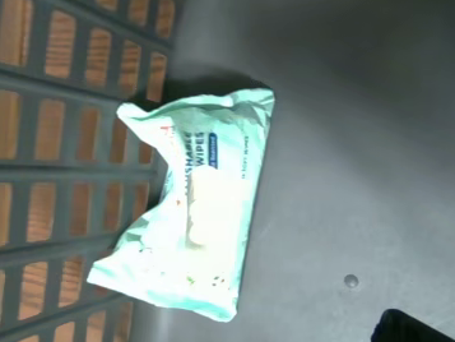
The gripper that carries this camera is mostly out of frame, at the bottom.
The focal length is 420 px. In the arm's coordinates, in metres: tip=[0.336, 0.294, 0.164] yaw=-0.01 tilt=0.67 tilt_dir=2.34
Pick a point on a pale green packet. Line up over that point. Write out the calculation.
Pale green packet: pixel (172, 266)
Where the gripper would land: (300, 251)
Gap right in the picture ≈ -0.055 m
Gap up in the picture ≈ -0.007 m
Picture right, in the arm's axes = (cos(yaw), sin(yaw)) = (cos(-0.01), sin(-0.01)) = (1.000, -0.010)
Picture up, in the arm's axes = (-sin(yaw), cos(yaw)) = (0.010, 1.000)
Move = gap right × picture right + gap up × picture up = -0.055 × (1.000, -0.010) + (-0.007) × (0.010, 1.000) = (-0.055, -0.006) m
Target = tip + move = (0.336, 0.294) + (-0.055, -0.006) = (0.281, 0.288) m
Length of the move = √((-0.055)² + (-0.006)²) = 0.055 m
Lined up before moving (within 0.02 m)? 0.055 ≥ 0.02, so no
